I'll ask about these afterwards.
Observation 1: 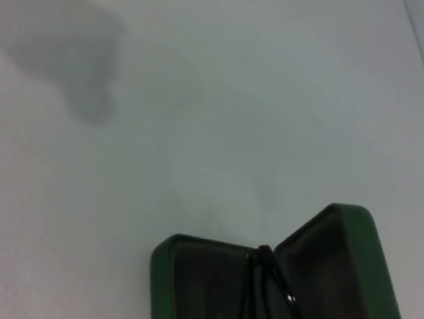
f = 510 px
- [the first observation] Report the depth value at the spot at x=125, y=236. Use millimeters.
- Around 245 mm.
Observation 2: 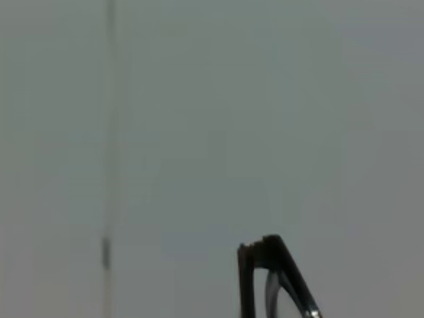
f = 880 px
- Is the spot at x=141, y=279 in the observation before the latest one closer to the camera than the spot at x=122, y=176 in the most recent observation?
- Yes.
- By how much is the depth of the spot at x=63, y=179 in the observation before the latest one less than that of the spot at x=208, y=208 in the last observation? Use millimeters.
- 527 mm.
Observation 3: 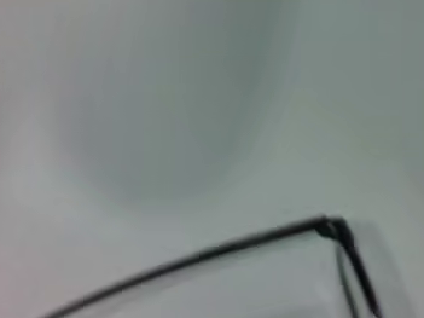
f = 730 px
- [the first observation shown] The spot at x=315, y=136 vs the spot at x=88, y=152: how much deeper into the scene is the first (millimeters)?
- Around 117 mm.
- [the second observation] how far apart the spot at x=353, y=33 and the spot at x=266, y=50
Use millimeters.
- Around 82 mm.
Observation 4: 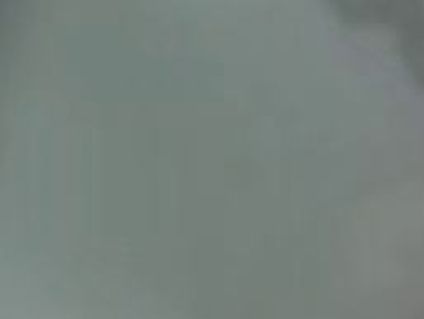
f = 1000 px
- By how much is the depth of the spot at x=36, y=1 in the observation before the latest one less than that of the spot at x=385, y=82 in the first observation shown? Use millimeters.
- 204 mm.
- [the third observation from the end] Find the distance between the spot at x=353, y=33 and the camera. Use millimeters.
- Around 799 mm.
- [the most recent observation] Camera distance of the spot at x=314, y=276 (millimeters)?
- Around 300 mm.
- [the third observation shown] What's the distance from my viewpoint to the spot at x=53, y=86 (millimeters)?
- Around 261 mm.
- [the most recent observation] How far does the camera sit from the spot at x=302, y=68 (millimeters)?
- Around 320 mm.
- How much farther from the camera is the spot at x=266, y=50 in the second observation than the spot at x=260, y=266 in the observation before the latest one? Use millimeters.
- 532 mm.
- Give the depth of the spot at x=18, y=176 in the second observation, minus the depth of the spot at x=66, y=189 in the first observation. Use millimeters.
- 505 mm.
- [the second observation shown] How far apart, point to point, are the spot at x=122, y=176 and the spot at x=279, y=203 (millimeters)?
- Around 139 mm.
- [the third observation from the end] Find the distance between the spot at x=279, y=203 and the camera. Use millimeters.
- Around 775 mm.
